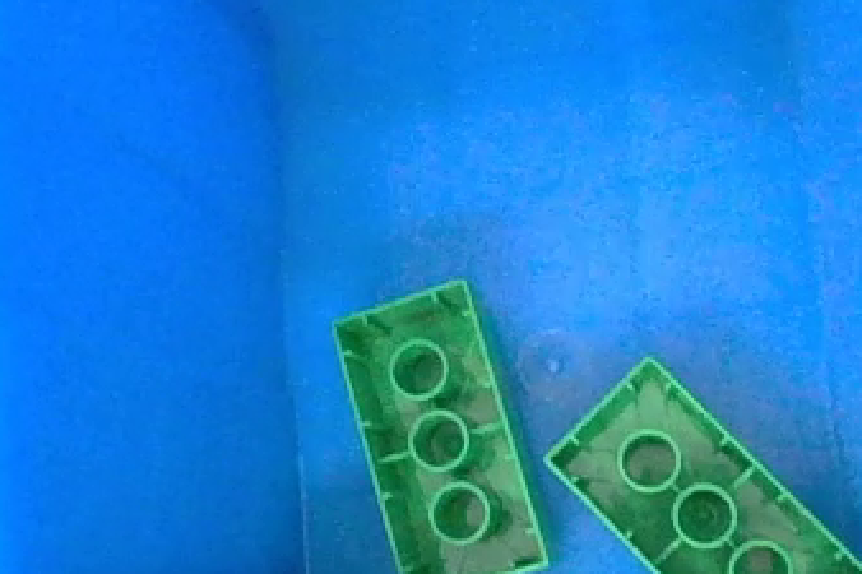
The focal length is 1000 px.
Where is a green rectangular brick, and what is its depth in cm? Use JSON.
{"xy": [654, 463], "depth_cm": 21.1}
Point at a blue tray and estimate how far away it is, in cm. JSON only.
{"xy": [692, 80], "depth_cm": 23.5}
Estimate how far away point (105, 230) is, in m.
0.166
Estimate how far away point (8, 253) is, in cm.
14.0
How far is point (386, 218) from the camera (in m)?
0.241
